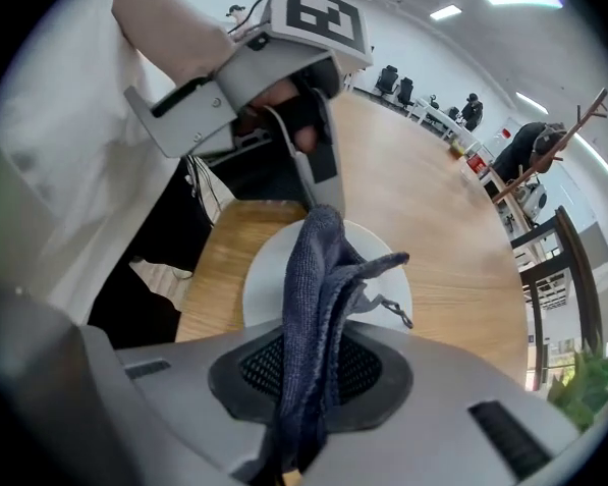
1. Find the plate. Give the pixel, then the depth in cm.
<262, 279>, 12.5cm
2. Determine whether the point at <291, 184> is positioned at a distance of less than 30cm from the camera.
yes
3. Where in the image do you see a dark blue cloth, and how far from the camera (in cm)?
<314, 319>, 7.7cm
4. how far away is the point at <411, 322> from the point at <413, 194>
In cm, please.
20.3
